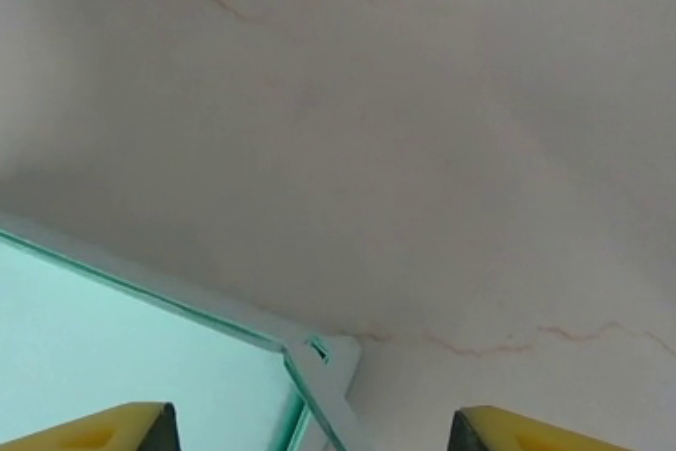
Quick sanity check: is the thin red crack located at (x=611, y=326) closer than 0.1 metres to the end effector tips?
no
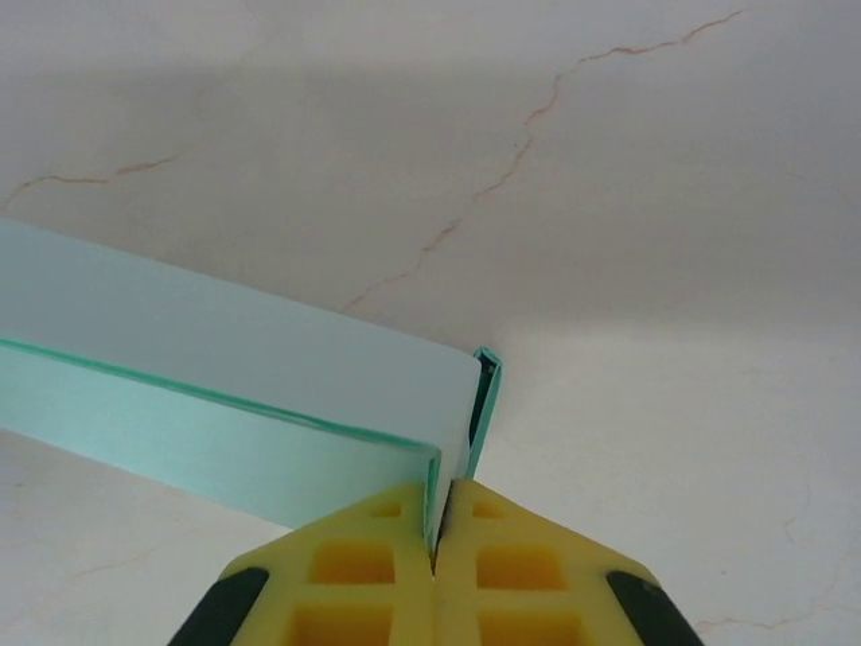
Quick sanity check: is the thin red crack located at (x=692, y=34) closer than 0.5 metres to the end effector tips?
yes
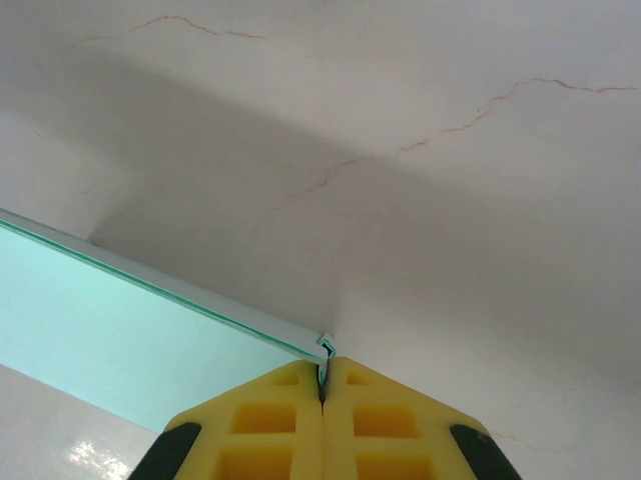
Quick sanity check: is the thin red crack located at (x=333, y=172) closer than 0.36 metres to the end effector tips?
yes
